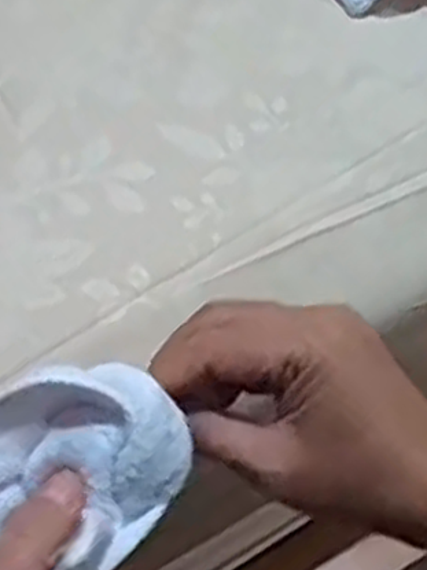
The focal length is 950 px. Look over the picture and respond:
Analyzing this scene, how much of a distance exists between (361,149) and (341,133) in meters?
0.01

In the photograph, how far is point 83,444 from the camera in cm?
33.1

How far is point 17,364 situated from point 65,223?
71mm

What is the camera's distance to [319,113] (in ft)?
1.57

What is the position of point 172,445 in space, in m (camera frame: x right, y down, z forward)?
(-0.014, 0.055, 0.335)

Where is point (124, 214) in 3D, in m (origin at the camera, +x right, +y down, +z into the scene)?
(-0.042, -0.033, 0.448)

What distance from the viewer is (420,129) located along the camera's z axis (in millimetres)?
486

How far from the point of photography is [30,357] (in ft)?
1.35

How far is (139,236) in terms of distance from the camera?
444mm

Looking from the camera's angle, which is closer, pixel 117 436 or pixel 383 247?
pixel 117 436

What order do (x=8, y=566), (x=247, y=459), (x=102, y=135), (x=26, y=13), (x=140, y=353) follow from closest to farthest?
(x=8, y=566)
(x=247, y=459)
(x=140, y=353)
(x=102, y=135)
(x=26, y=13)

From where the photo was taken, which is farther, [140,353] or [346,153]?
[346,153]

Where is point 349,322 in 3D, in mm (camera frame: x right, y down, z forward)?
(52, 14, 363)

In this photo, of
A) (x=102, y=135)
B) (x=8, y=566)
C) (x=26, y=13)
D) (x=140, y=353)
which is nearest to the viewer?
(x=8, y=566)

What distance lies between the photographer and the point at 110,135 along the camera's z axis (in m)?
0.47

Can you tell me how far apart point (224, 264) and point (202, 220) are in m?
0.03

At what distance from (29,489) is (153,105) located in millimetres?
217

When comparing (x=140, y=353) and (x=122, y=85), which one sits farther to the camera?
(x=122, y=85)

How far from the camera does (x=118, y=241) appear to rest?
0.44 m

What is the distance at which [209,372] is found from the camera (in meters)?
0.36

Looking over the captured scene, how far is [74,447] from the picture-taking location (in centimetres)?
33.0

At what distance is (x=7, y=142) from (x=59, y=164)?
0.099 ft

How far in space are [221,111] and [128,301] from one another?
0.375 ft
